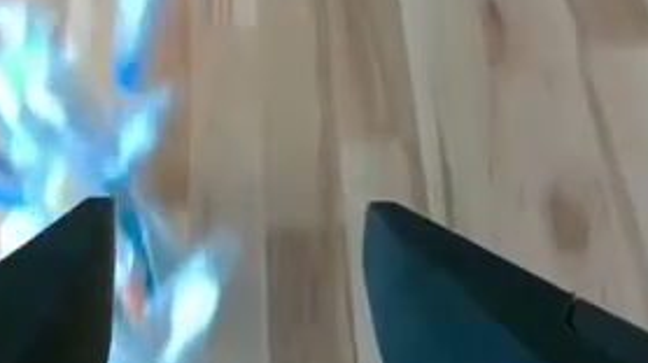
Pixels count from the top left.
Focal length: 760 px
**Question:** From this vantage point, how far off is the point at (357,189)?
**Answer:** around 432 millimeters

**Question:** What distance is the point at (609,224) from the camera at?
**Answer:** around 411 millimeters

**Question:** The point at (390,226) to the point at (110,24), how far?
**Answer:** around 441 millimeters

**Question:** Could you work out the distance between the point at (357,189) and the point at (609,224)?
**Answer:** around 124 millimeters

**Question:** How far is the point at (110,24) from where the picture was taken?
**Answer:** around 497 millimeters

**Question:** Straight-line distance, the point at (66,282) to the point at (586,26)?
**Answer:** around 431 millimeters

